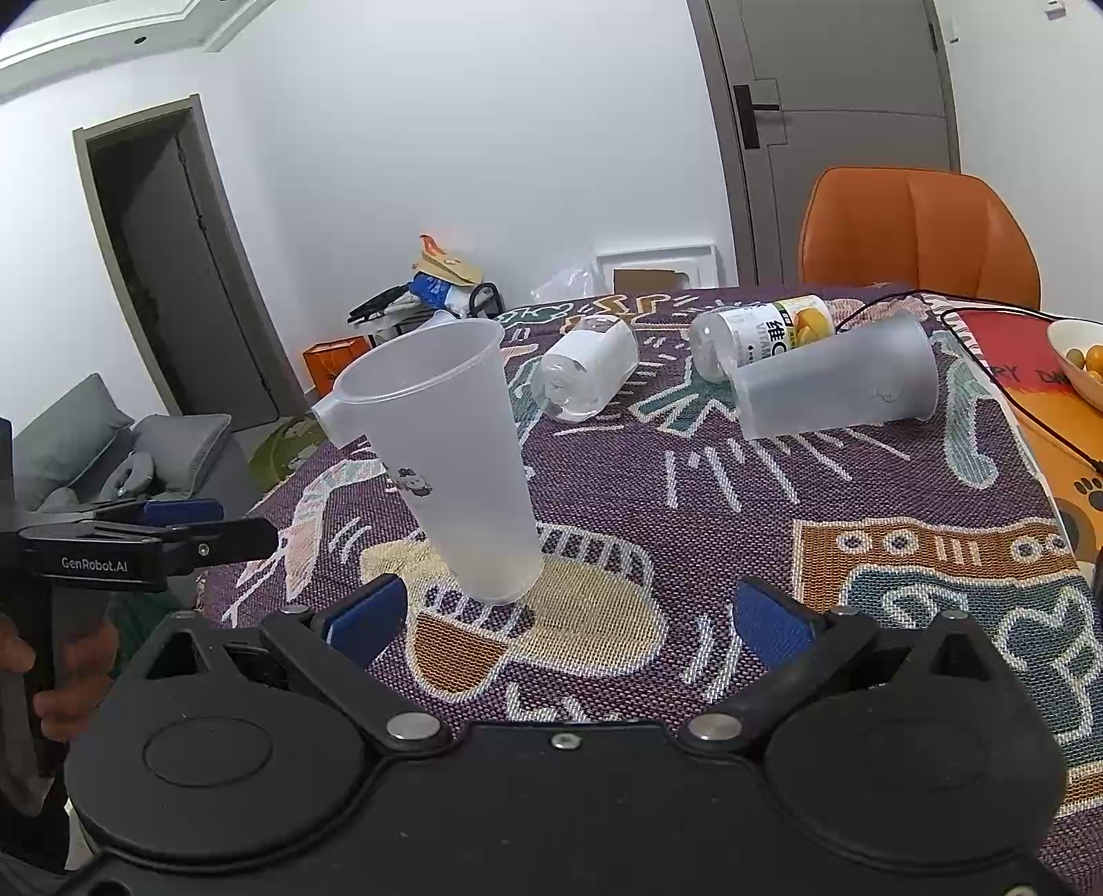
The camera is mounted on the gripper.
1. wondering how long the bottle at pixel <580, 374> is
4 in
2. Give your best guess for how wide the bottle at pixel <580, 374> is.
3 in
3. How far from the camera would you say the bottle at pixel <580, 374> is?
17 in
